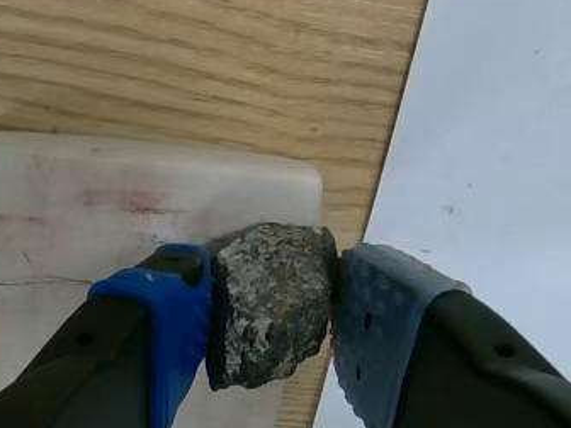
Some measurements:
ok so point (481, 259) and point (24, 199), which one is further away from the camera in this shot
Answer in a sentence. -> Point (481, 259) is the more distant one.
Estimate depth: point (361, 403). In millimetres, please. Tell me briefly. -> Estimated at 130 mm.
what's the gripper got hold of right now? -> a rough grey rock
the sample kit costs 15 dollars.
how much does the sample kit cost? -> the sample kit costs 15 dollars.
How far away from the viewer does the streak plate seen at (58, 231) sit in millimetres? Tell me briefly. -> 104 mm, roughly.
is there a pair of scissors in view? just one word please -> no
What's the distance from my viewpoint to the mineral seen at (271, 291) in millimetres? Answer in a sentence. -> The mineral seen at (271, 291) sits about 122 mm away.
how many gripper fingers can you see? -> there are two gripper fingers.
